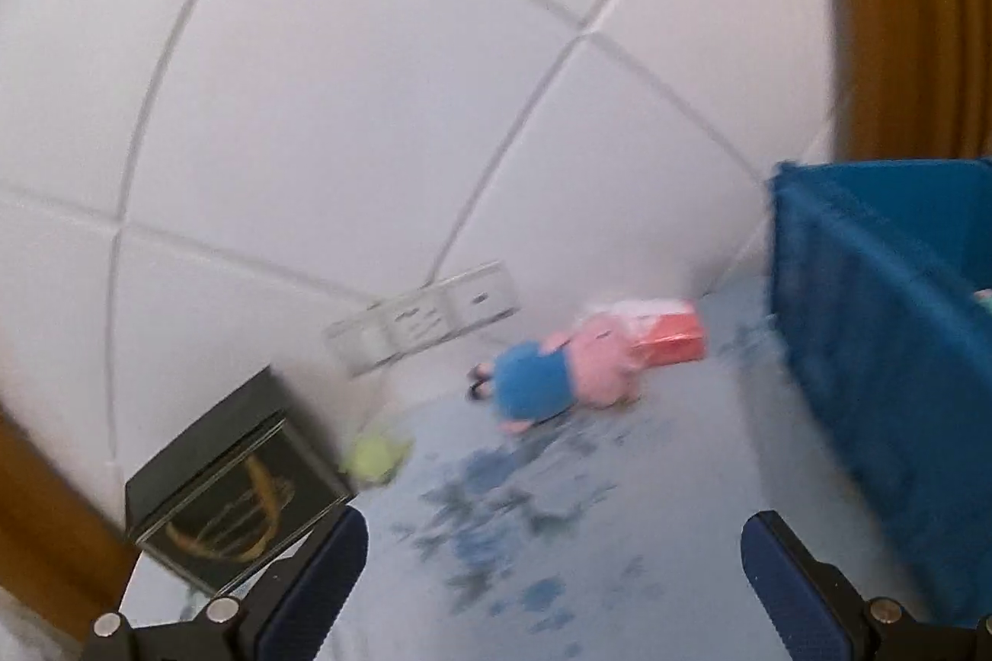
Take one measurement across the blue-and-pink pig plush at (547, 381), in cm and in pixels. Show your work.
Physical span: about 19.3 cm
Opposite edges: (494, 402), (636, 349)
Span in pixels = sqrt((636 - 494)^2 + (402 - 349)^2) = 152 px
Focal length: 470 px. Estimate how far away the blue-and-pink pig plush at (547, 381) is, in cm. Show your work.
Distance from the camera = focal length * physical span / span in pixels = 470 * 19.3 / 152 = 59.7 cm
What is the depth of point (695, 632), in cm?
38.5
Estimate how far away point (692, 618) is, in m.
0.40
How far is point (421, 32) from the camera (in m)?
0.40
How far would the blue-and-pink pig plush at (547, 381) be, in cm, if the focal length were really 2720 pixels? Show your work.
Distance from the camera = focal length * physical span / span in pixels = 2720 * 19.3 / 152 = 345.4 cm
